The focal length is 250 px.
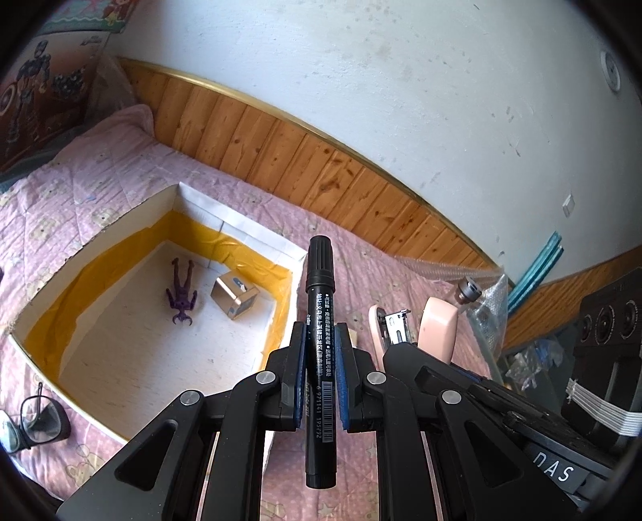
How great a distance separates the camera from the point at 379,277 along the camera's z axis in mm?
688

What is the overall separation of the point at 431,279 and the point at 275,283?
2.347 feet

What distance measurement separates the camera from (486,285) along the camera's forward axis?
0.890m

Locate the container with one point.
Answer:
[100, 249]

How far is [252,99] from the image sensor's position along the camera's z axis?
536 mm

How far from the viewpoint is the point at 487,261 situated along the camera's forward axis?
33.83 inches

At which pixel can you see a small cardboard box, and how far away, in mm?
(235, 295), 323 mm

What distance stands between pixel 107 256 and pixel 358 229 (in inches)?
27.35

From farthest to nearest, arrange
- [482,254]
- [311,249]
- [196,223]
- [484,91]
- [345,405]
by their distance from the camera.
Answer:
[482,254]
[484,91]
[196,223]
[311,249]
[345,405]

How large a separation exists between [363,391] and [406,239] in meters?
0.795

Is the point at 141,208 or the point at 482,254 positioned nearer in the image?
the point at 141,208

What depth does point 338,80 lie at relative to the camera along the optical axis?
51.1 cm

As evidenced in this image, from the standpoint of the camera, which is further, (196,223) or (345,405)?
(196,223)

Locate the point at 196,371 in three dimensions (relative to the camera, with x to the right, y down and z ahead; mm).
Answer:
(-149, 130, 259)

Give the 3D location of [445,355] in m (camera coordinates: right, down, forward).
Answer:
(0.064, 0.045, 0.107)

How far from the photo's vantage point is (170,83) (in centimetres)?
47.0

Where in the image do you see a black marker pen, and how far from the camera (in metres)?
(319,305), 0.122 metres

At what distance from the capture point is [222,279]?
0.329 m

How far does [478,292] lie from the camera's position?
527 mm

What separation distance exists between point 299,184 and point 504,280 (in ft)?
3.095
